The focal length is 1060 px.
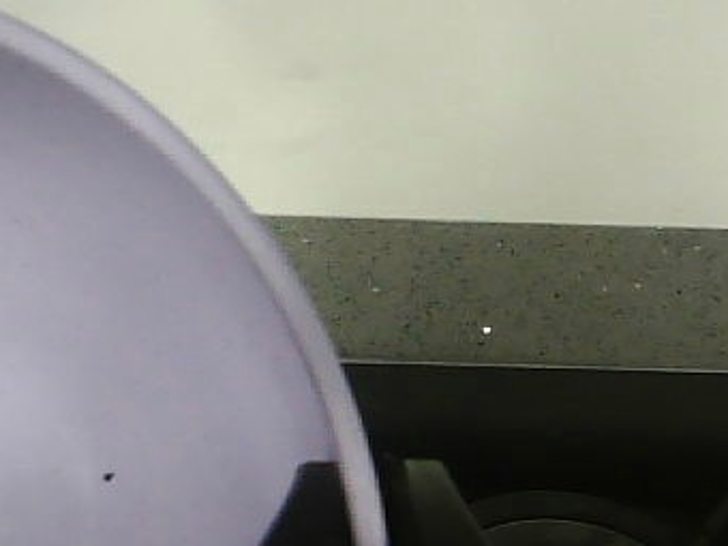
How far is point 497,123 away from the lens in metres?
0.55

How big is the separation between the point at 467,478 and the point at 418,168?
174mm

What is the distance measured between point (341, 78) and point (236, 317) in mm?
403

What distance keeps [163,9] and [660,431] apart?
30.7 cm

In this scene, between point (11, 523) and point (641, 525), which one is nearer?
point (11, 523)

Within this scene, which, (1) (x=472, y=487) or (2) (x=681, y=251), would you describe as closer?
(1) (x=472, y=487)

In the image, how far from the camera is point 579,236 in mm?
593

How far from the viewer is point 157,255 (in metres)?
0.14

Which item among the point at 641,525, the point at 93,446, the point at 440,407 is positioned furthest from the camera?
the point at 440,407

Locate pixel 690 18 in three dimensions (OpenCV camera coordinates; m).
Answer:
(0.152, -0.119, 0.497)

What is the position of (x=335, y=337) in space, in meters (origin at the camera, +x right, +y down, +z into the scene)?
(-0.014, 0.033, 0.548)

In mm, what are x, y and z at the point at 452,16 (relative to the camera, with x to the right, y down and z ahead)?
(43, -121, 501)

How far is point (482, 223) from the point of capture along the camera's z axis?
600 millimetres

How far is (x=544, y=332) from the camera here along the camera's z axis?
0.55 m

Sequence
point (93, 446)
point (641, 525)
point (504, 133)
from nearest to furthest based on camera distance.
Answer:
point (93, 446)
point (641, 525)
point (504, 133)

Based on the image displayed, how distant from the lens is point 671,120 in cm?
54.3

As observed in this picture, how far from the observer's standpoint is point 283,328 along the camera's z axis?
5.45 inches

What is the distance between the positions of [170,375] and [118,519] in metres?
0.02

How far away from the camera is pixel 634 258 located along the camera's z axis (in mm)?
583

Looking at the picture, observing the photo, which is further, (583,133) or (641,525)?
(583,133)

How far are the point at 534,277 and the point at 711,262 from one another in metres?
0.10

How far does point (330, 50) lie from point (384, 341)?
149 millimetres

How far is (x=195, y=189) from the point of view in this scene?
0.451 ft
